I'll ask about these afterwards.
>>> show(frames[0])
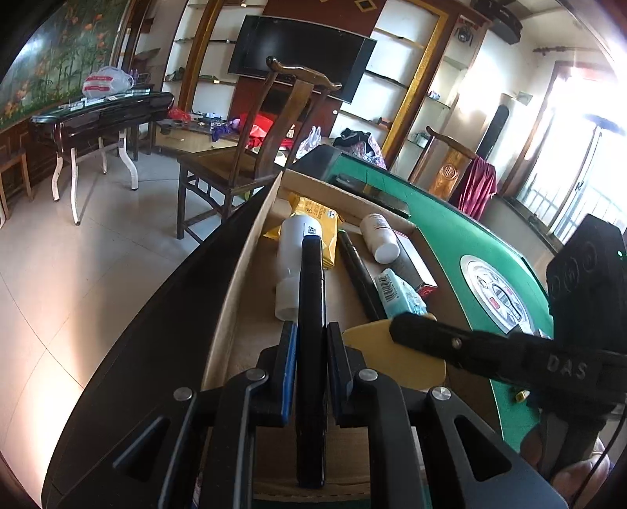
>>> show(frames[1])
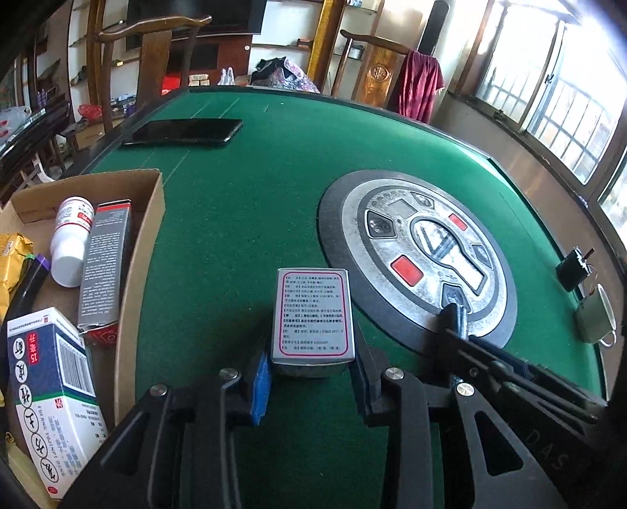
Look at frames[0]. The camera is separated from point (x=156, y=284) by ninety-five centimetres.
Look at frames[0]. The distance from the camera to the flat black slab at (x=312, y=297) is thirteen centimetres.
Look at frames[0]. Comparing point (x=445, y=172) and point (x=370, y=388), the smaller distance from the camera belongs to point (x=370, y=388).
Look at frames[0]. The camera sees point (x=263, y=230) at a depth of twenty-two centimetres.
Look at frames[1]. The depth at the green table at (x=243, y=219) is seventeen centimetres.
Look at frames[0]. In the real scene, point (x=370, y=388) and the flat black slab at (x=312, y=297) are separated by six centimetres, point to point.
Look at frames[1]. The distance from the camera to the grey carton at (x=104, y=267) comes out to nine centimetres.
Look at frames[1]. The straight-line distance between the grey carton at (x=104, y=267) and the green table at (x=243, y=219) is eleven centimetres.
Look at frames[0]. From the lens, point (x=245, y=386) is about seven centimetres away.
